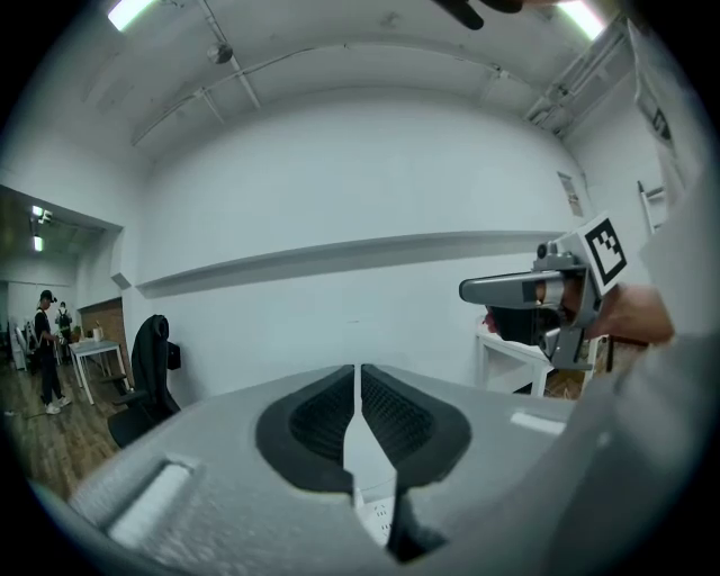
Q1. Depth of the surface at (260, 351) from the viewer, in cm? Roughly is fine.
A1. 113 cm

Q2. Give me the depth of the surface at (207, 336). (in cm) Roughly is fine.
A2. 114 cm

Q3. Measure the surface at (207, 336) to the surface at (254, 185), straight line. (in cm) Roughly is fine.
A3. 130 cm

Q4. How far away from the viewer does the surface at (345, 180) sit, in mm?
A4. 1021 mm

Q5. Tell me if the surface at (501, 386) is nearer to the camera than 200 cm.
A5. Yep

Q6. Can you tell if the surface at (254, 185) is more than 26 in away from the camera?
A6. Yep

